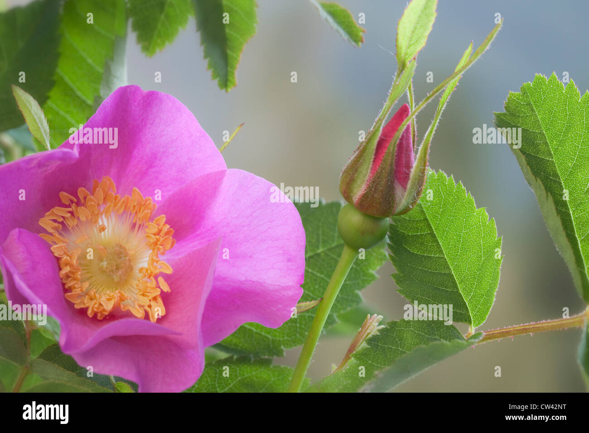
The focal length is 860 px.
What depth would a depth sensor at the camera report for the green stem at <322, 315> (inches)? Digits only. 4.3
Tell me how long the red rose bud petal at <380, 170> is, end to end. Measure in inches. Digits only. 0.6
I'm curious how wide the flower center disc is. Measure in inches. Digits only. 0.9
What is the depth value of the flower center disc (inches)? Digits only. 5.0
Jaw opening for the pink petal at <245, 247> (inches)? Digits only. 0.9
